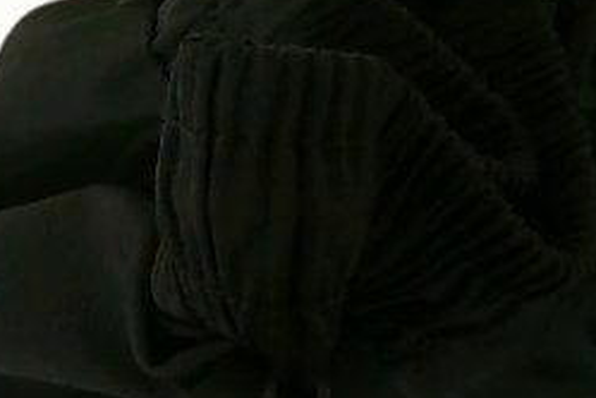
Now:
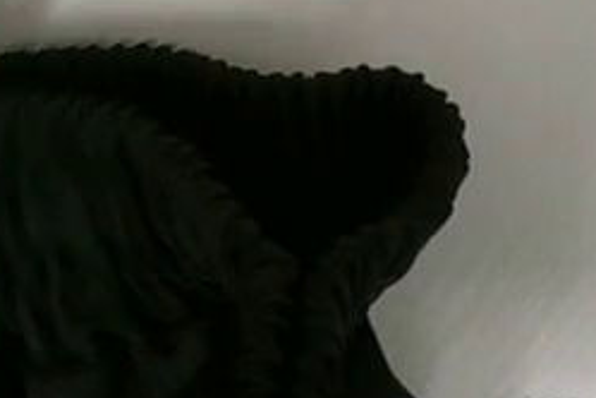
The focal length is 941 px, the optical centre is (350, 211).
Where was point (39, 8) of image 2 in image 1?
out of view
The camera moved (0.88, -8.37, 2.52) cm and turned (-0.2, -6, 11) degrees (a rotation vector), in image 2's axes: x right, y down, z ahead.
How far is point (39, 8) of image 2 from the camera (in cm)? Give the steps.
In image 1: out of view, so can't triangulate
Estimated depth ≈ 13.2 cm
